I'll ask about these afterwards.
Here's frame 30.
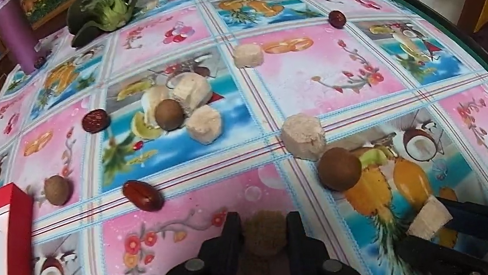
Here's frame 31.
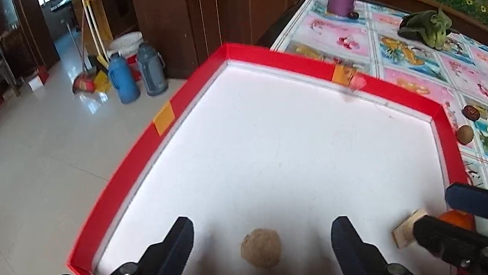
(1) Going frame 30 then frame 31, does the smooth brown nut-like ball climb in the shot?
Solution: no
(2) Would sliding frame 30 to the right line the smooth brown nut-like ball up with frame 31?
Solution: no
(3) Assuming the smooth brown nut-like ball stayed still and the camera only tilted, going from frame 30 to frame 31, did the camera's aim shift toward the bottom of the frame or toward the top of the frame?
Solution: toward the top of the frame
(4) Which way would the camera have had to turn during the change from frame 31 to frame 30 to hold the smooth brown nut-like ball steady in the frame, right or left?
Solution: right
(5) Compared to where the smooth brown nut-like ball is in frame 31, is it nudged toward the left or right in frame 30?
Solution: right
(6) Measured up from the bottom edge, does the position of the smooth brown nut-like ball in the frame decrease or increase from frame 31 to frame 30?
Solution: increase
